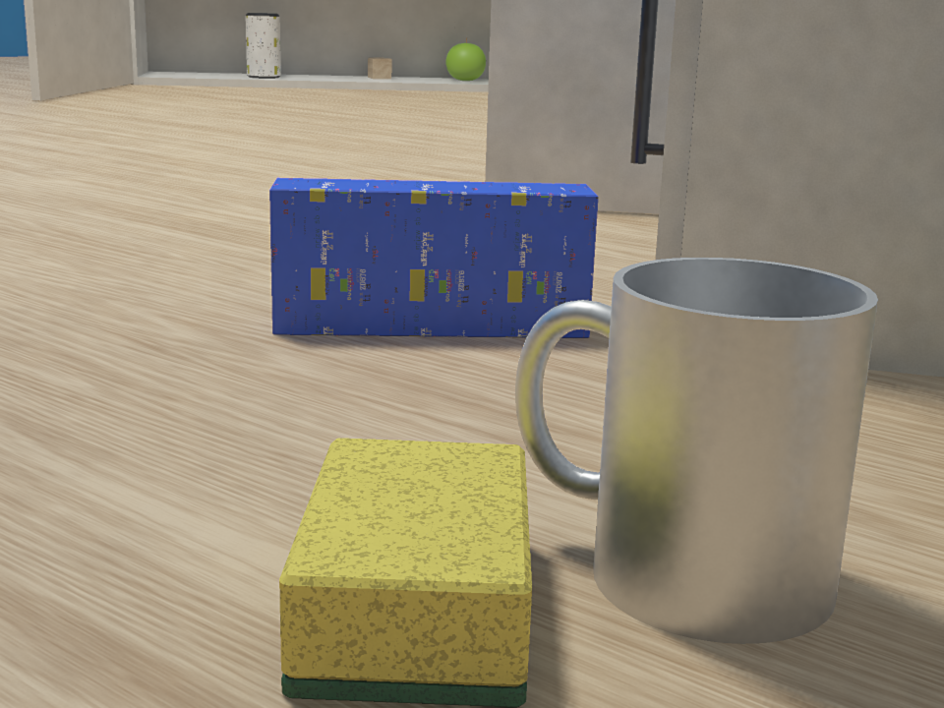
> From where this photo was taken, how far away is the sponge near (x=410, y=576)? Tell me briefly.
The sponge near (x=410, y=576) sits 31.5 cm from the camera.
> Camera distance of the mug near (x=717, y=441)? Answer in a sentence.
The camera sees the mug near (x=717, y=441) at a depth of 34.1 cm.
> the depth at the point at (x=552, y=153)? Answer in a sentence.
In camera coordinates, the point at (x=552, y=153) has a depth of 105.3 cm.
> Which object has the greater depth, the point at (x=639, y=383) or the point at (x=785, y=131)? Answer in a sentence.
Between the point at (x=639, y=383) and the point at (x=785, y=131), the one lying at greater depth is the point at (x=785, y=131).
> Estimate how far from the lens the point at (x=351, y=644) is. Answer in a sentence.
The photo places the point at (x=351, y=644) at a depth of 31.8 cm.
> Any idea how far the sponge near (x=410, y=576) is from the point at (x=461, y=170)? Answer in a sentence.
The distance separating the sponge near (x=410, y=576) and the point at (x=461, y=170) is roughly 100.8 cm.
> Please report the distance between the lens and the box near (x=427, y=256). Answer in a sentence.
From the lens, the box near (x=427, y=256) is about 65.2 cm away.
